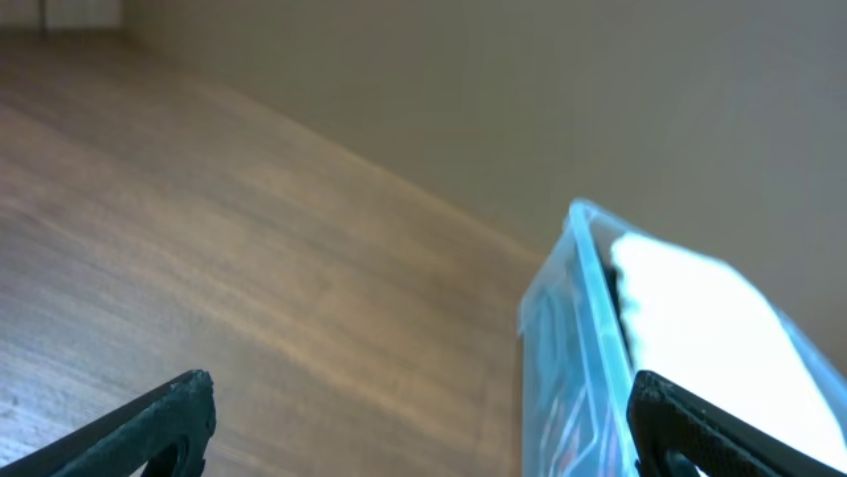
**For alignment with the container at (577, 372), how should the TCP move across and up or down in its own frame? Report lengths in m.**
Right 0.109 meters, then down 0.148 meters.

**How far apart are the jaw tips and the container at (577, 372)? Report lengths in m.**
0.246 meters.

